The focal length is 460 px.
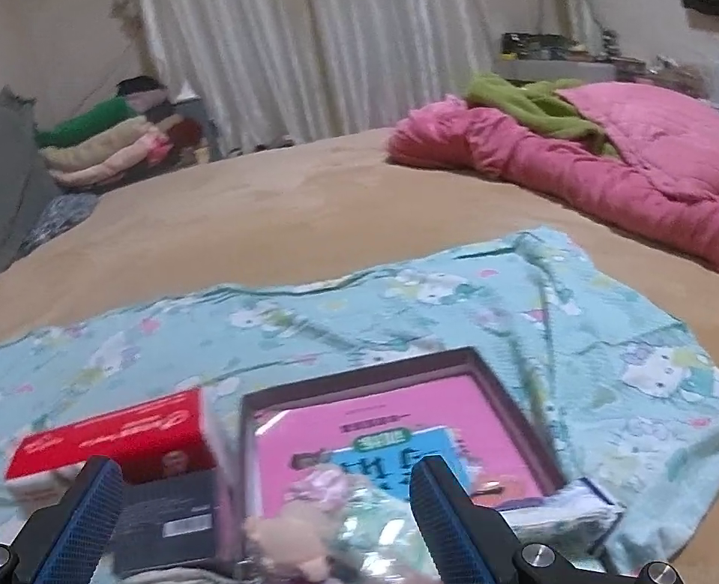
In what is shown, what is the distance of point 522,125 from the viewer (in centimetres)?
97.8

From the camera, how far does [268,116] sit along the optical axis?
8.787ft

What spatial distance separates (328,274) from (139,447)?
1.427 feet

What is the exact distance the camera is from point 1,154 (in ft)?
3.987

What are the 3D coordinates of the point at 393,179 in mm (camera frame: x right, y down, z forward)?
(87, -272, 1105)

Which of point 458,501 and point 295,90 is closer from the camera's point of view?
point 458,501

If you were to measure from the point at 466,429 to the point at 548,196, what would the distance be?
66.4cm

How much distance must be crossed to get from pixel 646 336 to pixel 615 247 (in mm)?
273

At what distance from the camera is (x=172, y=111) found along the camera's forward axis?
2331mm

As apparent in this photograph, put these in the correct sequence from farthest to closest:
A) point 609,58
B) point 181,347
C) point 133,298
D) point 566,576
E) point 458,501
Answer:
point 609,58 → point 133,298 → point 181,347 → point 458,501 → point 566,576

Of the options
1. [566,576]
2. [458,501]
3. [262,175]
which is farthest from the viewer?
[262,175]

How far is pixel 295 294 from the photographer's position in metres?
0.632

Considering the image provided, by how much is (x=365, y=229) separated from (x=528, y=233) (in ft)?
0.958

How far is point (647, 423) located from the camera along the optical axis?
1.105ft

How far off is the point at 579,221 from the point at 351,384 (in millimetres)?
565

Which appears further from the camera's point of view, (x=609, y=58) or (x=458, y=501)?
(x=609, y=58)

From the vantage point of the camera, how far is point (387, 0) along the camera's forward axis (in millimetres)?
2561

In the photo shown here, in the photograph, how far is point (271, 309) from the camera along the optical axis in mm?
594

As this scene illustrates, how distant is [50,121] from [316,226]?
2418mm

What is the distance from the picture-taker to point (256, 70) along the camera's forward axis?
2536 mm

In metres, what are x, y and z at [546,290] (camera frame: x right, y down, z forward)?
(0.223, -0.006, 0.521)

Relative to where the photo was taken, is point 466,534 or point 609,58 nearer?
point 466,534

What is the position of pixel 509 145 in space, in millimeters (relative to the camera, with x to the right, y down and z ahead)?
(337, -322, 948)
